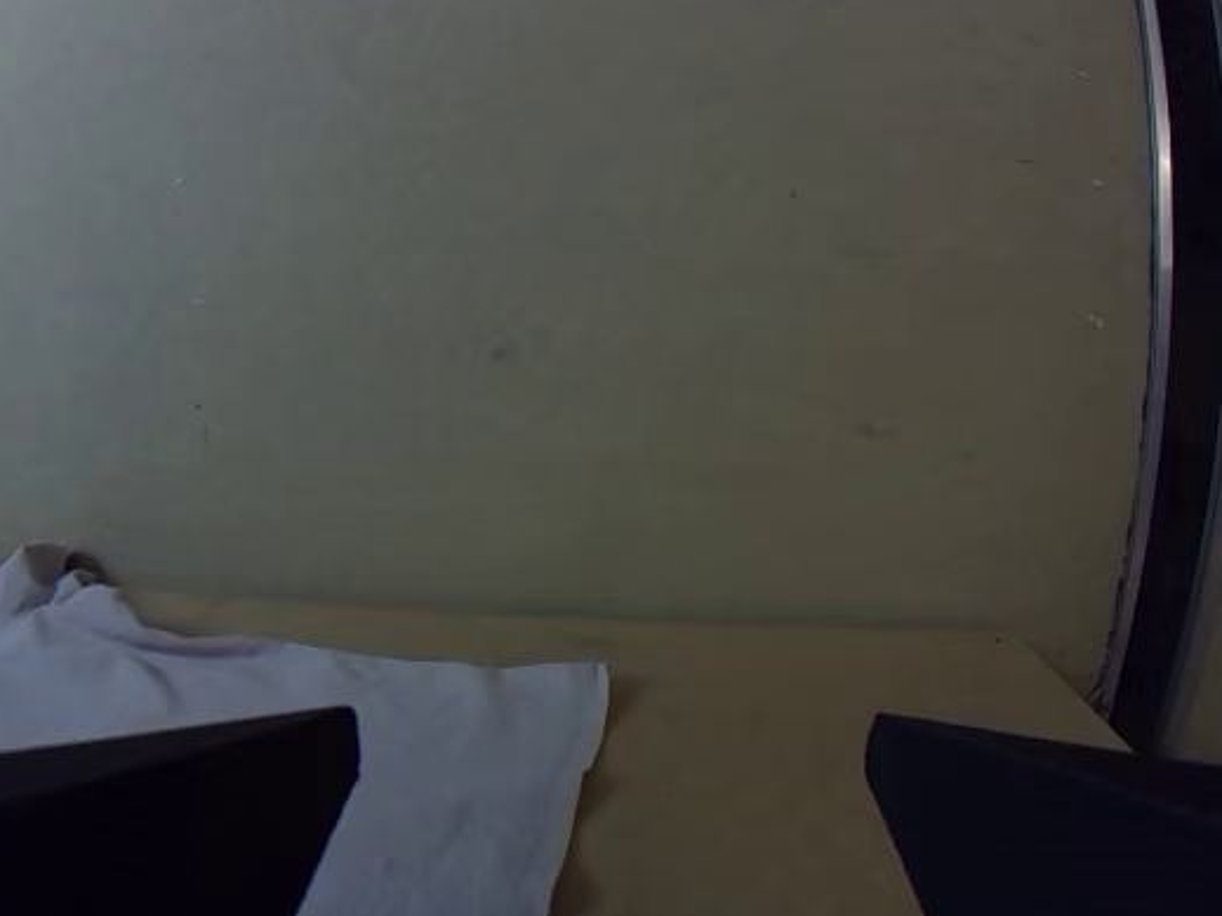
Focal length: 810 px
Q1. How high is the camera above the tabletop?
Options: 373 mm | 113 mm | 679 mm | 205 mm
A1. 205 mm

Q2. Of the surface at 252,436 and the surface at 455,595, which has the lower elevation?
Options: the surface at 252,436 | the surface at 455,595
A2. the surface at 455,595

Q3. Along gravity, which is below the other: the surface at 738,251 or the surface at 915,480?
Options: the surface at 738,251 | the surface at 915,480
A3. the surface at 915,480

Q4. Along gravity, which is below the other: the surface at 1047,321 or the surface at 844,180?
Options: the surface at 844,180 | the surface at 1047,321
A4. the surface at 1047,321

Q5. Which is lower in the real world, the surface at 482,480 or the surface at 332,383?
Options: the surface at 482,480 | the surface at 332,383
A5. the surface at 482,480

